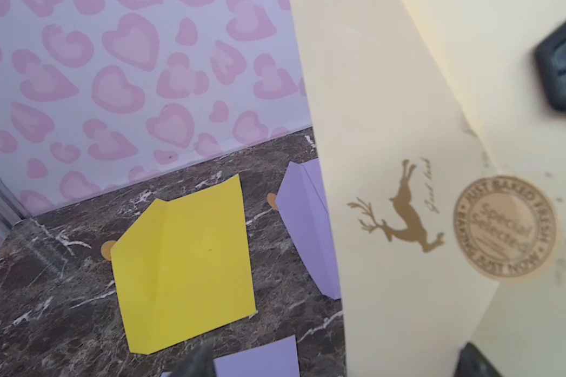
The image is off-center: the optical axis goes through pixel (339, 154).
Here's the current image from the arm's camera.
Compute the offset of the gold seal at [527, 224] from the fingertips (where they meet when closed) in the camera frame, x right, y down, z forward, in inches.
(1.7, -1.4, -0.6)
What translation, in inches, carries the fingertip point onto the purple envelope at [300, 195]? Express it along the camera axes: x right, y down, z forward.
(-1.5, -0.2, 14.6)
